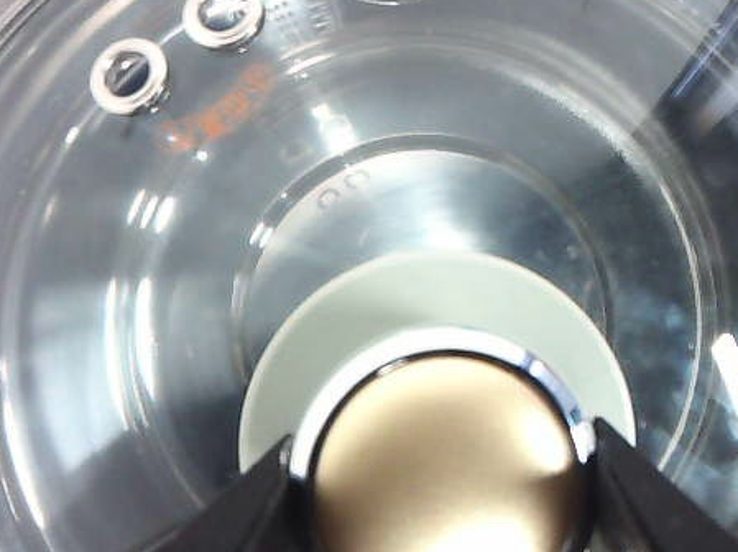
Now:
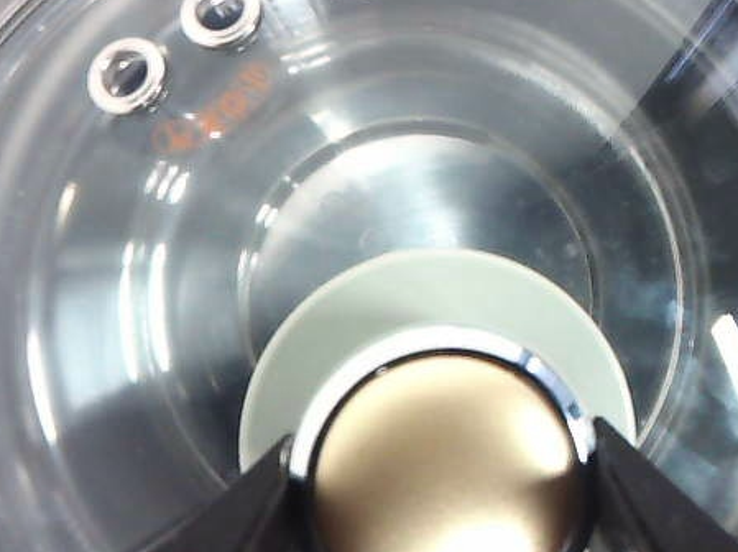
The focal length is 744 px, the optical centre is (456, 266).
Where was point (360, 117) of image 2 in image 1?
[367, 129]
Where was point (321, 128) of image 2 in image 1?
[326, 138]
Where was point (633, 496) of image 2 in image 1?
on the gripper
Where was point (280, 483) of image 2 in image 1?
on the gripper
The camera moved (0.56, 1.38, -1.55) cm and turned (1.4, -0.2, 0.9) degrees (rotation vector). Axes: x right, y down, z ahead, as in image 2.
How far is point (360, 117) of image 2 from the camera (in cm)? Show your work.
In image 1: (367, 129)
Lens distortion: small
Corrected for the turn = (367, 129) rotated by (-1.4, 0.2, -0.9) degrees = (368, 149)
Shift in y = 149 - 117 = 32 px
Pixels from centre = 149 - 266 = -117 px
Depth = (focal length × move down - pixels from centre × move ahead) / shift = (744 × 1.38 - (-117) × (-1.55)) / 32 = (1026.72 - 181.35) / 32 = 845.37 / 32 = 26.4 cm
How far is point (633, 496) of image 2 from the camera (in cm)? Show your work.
In image 1: it moves with the camera, so can't triangulate
Depth by eye ≈ 9.8 cm
